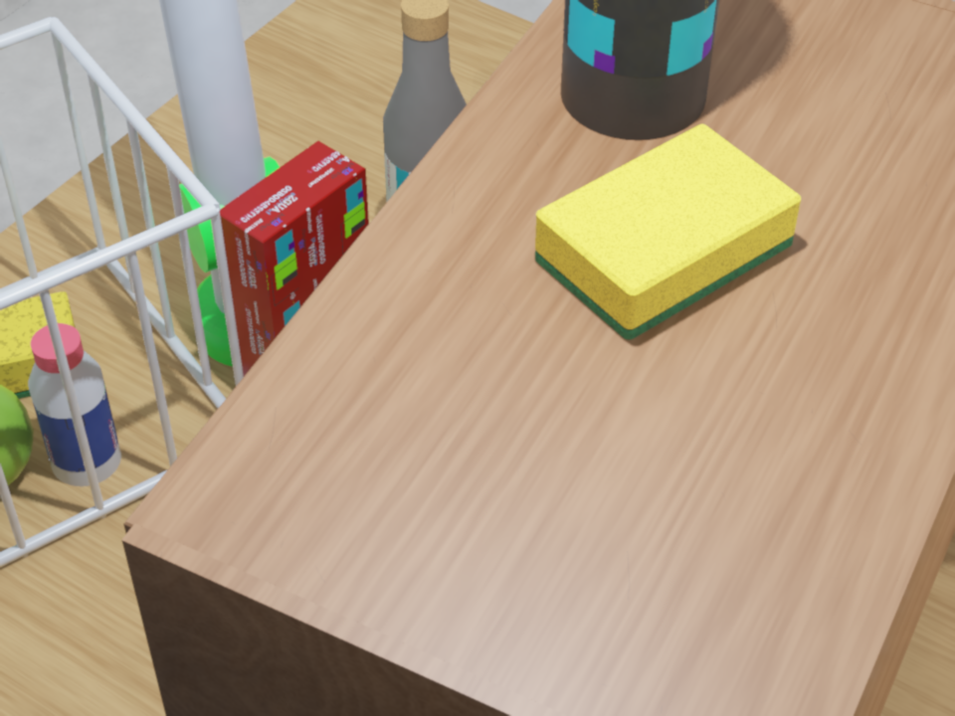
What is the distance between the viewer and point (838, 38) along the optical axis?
3.015 feet

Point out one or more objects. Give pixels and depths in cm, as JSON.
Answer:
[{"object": "sponge", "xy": [666, 230], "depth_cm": 77.0}]

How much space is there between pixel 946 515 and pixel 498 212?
0.261 metres

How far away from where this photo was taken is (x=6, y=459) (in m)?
1.063

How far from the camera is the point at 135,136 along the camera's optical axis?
41.26 inches

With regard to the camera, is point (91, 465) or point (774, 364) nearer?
point (774, 364)

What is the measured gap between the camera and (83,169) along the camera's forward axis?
118.3 cm

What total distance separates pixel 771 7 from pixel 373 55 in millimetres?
540

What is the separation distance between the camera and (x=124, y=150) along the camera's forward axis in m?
1.330

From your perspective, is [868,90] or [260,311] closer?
[868,90]

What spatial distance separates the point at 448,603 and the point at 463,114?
315mm

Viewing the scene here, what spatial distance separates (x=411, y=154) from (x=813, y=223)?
377 millimetres

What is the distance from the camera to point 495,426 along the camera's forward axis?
73.2 centimetres

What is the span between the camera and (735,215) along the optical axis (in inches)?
30.57

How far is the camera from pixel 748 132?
86.5 cm

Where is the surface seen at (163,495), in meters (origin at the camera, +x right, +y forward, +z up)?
(-0.130, 0.705, -0.057)

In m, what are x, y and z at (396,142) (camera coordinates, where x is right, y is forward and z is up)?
(-0.054, 1.128, 0.143)

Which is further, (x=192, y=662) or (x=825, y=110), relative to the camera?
(x=825, y=110)
